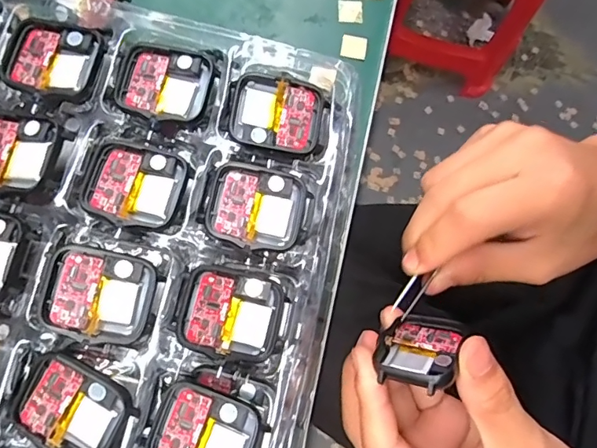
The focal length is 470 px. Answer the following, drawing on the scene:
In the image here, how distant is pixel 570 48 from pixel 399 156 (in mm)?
582

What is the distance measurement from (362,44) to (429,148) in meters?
0.847

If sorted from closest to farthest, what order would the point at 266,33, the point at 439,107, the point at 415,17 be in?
1. the point at 266,33
2. the point at 439,107
3. the point at 415,17

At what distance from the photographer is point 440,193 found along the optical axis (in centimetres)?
23.0

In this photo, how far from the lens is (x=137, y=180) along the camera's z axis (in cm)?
21.6

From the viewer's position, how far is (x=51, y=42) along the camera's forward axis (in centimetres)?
22.6

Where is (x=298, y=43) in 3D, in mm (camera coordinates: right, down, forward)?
(0, -111, 291)

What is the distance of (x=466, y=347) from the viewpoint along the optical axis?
20.9 centimetres

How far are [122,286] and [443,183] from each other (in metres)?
0.158

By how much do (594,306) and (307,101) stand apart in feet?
0.948

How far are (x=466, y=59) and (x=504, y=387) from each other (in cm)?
96.3

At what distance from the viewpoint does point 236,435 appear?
0.198 metres

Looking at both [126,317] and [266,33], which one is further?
[266,33]

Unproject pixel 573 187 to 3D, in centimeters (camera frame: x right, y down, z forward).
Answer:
(12.0, -1.6, 20.9)

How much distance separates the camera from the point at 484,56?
103.5 cm

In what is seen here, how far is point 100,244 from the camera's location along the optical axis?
210 mm

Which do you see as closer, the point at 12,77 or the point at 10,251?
the point at 10,251

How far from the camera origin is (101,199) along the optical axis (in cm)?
21.0

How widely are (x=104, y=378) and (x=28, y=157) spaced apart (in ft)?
0.336

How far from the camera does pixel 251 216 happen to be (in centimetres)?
21.9

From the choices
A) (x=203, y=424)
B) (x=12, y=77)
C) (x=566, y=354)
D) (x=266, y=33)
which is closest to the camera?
(x=203, y=424)

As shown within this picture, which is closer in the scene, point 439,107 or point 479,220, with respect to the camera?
point 479,220

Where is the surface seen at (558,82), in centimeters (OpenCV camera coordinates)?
(64.9, -35.5, 119.5)
